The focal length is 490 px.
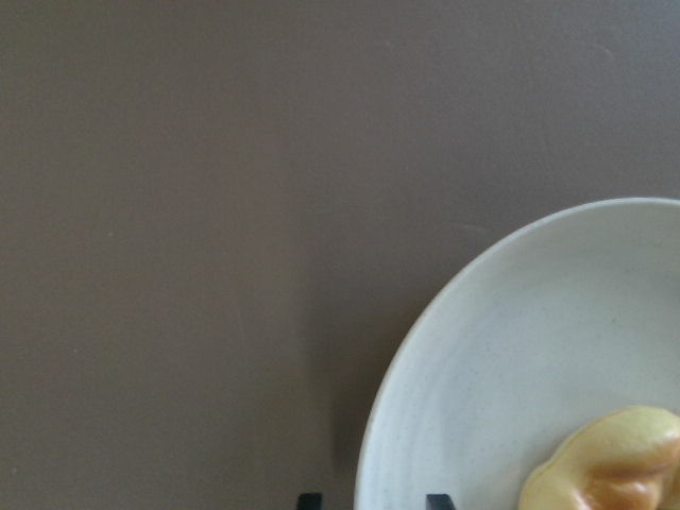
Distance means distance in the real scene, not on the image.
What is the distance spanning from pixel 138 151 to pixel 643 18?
0.680ft

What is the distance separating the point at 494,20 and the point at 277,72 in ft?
0.289

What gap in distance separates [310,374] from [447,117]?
0.109 m

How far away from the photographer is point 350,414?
0.177 m

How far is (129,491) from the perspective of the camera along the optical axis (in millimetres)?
166

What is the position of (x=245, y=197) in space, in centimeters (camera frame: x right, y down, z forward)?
(-3.4, -2.2, 17.7)

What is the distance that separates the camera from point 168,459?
0.551ft

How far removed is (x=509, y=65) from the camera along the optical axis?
0.193 m

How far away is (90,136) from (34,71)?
0.030 m

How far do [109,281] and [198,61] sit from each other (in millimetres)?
84

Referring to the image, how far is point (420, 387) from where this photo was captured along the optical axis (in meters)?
0.168

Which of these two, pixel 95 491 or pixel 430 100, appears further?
pixel 430 100

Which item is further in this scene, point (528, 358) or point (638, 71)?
point (638, 71)

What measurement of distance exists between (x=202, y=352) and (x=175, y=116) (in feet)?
0.275

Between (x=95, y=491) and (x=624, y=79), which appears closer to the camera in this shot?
(x=95, y=491)

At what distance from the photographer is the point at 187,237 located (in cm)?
17.4

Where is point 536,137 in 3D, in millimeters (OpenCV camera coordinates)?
(76, -47, 193)

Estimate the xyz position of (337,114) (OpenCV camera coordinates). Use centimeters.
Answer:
(-0.1, -5.3, 18.3)

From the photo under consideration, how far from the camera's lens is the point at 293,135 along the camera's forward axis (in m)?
0.181

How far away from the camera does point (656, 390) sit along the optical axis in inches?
7.24

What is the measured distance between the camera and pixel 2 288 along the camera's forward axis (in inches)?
6.49
